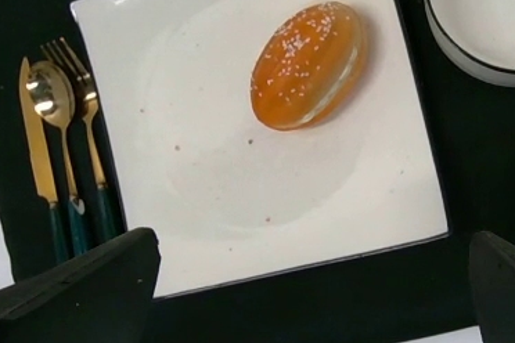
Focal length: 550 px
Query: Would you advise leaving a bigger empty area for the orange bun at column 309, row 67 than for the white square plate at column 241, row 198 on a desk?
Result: no
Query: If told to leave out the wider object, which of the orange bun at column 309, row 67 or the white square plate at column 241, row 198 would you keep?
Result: the orange bun
